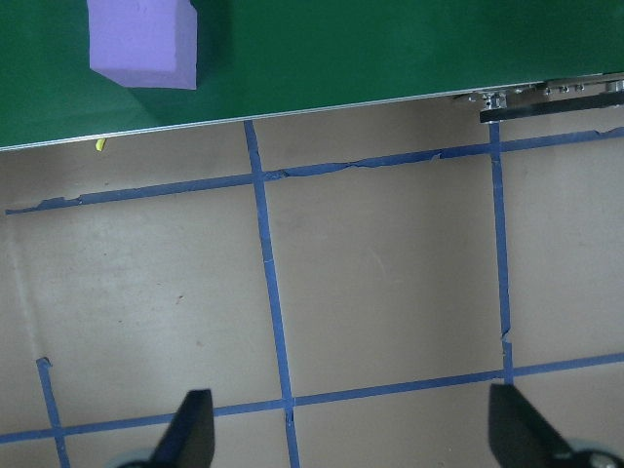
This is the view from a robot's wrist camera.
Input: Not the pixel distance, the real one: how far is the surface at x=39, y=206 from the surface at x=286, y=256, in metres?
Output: 0.248 m
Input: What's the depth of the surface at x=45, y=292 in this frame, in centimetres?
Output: 45.6 cm
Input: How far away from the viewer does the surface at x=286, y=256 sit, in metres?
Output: 0.460 m
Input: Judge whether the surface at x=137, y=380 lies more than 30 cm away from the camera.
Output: yes
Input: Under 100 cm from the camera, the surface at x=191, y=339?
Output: yes
